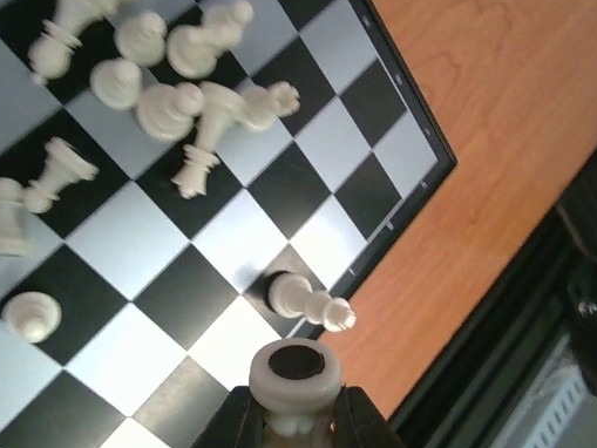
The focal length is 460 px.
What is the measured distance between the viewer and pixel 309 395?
8.3 cm

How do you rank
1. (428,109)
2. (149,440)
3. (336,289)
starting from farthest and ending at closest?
(428,109) > (336,289) > (149,440)

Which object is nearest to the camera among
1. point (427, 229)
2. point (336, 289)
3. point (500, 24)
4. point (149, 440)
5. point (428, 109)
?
point (149, 440)

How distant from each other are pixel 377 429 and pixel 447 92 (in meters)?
0.243

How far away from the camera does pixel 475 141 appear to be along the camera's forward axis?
289 mm

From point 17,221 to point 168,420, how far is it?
0.307 feet

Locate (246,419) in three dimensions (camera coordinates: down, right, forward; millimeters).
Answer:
(33, -9, 76)

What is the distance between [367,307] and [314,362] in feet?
0.540

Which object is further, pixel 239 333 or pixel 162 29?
pixel 239 333

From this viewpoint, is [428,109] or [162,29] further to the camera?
[428,109]

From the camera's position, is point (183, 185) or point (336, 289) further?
point (336, 289)

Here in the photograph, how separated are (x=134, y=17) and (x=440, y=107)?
0.579 feet

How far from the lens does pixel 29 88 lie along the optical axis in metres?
0.148

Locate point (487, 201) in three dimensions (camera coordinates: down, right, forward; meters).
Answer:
(-0.015, 0.123, 0.300)

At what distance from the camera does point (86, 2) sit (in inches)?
5.61

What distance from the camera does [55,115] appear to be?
15.2cm

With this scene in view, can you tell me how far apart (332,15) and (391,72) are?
0.041 m

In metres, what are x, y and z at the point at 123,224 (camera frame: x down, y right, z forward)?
(0.000, -0.063, 0.165)

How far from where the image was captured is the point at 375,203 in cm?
22.8

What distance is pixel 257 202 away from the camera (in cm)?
19.3

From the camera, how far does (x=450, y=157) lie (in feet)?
0.836

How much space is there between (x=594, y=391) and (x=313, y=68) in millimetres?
161

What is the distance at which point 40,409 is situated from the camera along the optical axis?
15.3 centimetres
